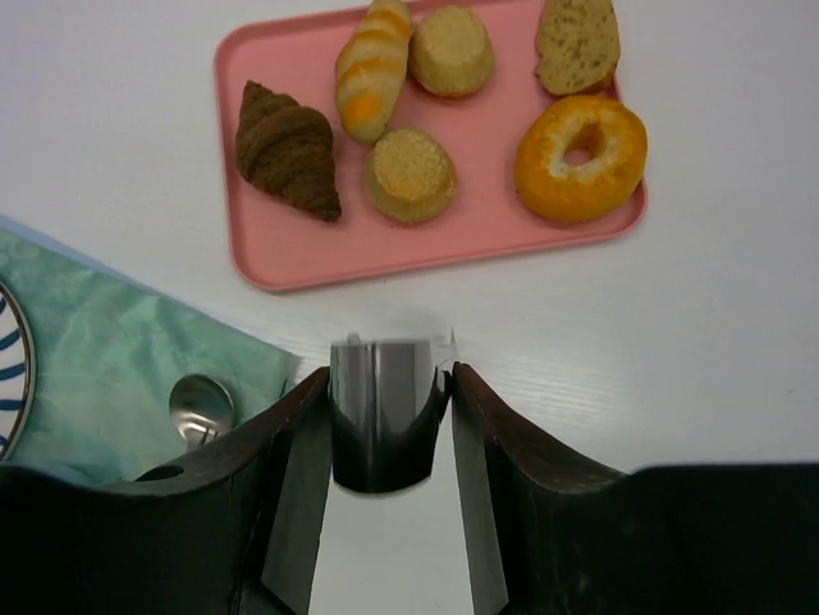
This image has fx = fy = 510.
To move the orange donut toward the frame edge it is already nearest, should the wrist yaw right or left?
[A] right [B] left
[B]
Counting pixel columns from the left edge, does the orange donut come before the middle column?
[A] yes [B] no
[B]
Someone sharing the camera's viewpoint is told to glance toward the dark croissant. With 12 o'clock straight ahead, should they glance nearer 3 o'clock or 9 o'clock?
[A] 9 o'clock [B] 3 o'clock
[A]
